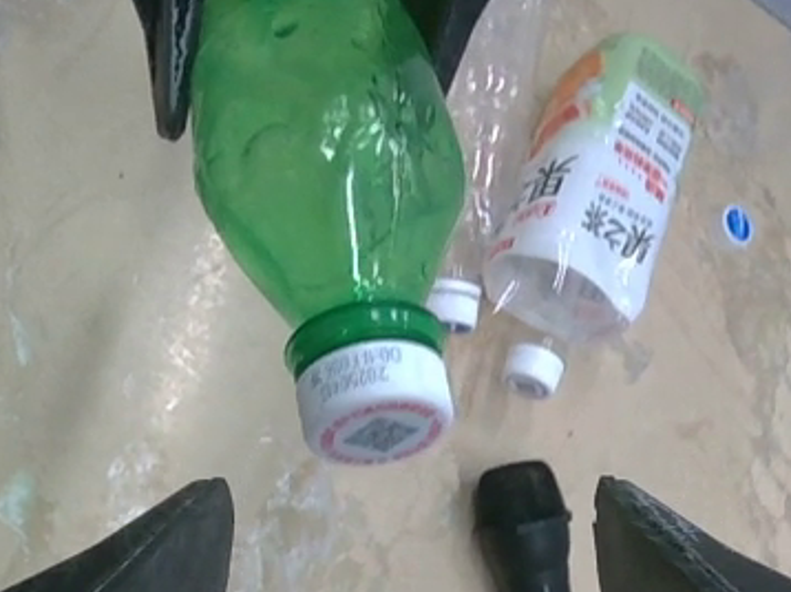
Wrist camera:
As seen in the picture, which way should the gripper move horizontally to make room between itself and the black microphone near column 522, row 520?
left

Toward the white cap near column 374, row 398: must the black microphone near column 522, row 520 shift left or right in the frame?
left

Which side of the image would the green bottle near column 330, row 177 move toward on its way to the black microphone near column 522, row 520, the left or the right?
right

